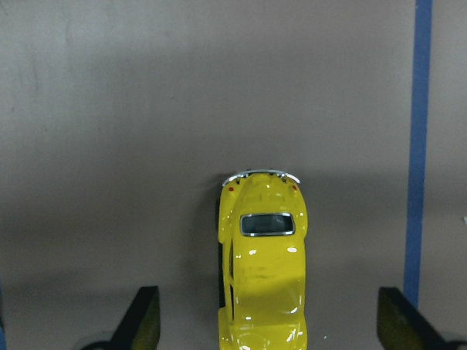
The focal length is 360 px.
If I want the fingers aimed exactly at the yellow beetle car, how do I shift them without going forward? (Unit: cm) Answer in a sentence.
In the wrist camera view, aligning the jaws with the yellow beetle car takes a move of 0cm left and 3cm up.
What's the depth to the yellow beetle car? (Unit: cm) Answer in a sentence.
Seen from the camera, the yellow beetle car lies at a depth of 17cm.
